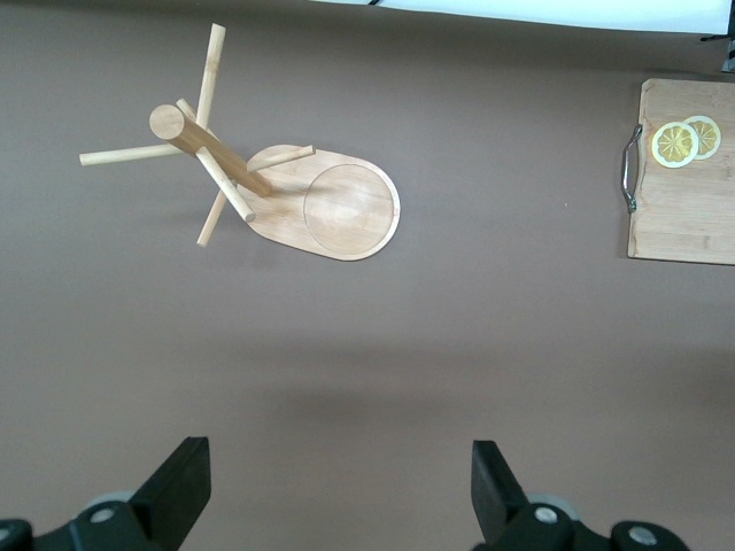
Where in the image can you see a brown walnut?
Not in the image.
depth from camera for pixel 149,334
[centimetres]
60.2
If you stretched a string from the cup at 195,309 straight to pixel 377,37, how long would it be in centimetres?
Not visible.
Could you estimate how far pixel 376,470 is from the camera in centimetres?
61.4
